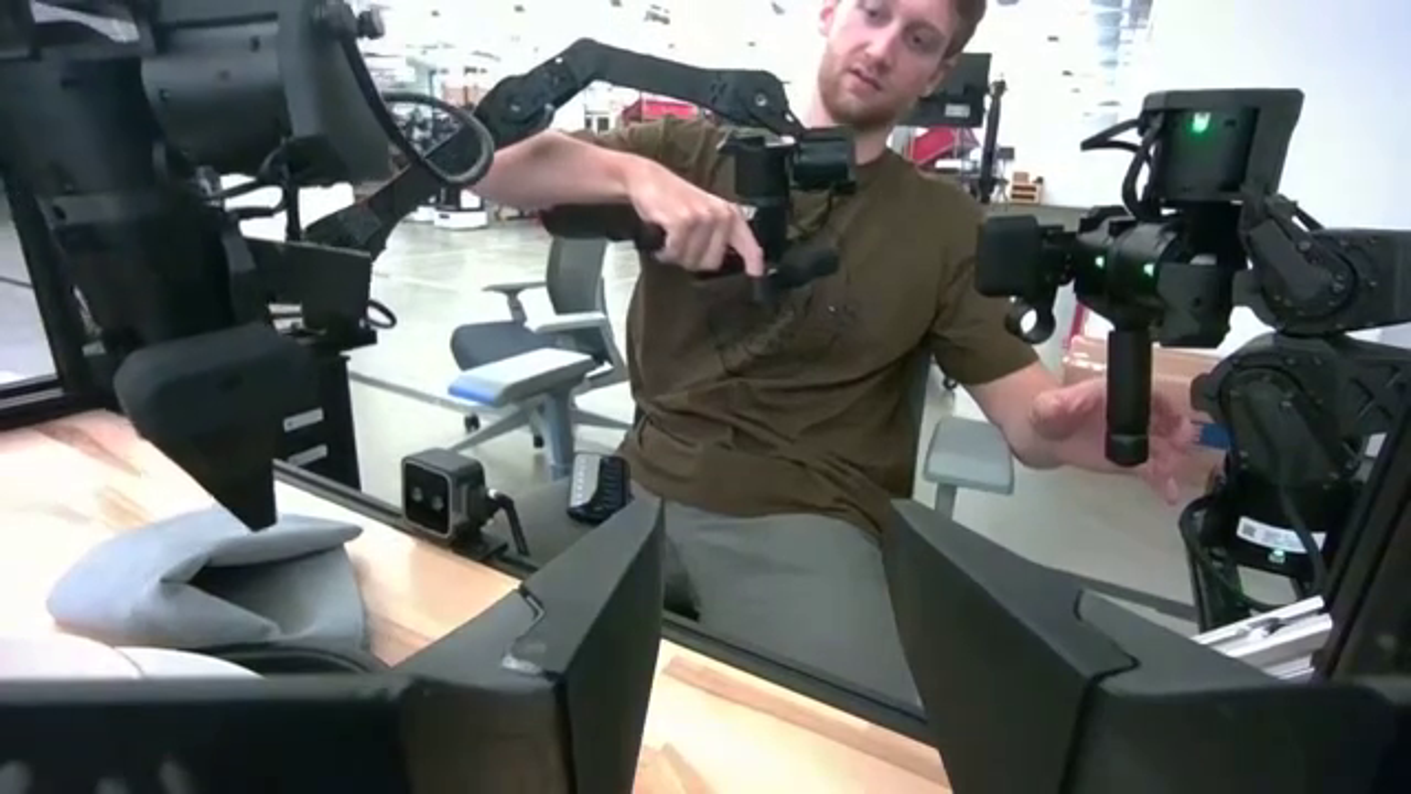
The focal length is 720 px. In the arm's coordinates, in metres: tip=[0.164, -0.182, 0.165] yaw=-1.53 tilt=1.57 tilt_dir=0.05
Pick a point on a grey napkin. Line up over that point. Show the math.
Grey napkin: at (199, 596)
Going straight down, the gripper lands: below the picture
Offset right in the picture ≈ -0.234 m
Offset up in the picture ≈ 0.173 m
Picture right, in the arm's axes = (cos(yaw), sin(yaw)) = (cos(-1.53), sin(-1.53)) = (0.041, -0.999)
Picture up, in the arm's axes = (-sin(yaw), cos(yaw)) = (0.999, 0.041)
Move = offset right × picture right + offset up × picture up = -0.234 × (0.041, -0.999) + 0.173 × (0.999, 0.041) = (0.163, 0.241) m
New position = tip + move = (0.164, -0.182) + (0.163, 0.241) = (0.327, 0.059) m
Length of the move = √(0.163² + 0.241²) = 0.291 m
Lined up before moving (within 0.02 m)? 0.291 ≥ 0.02, so no
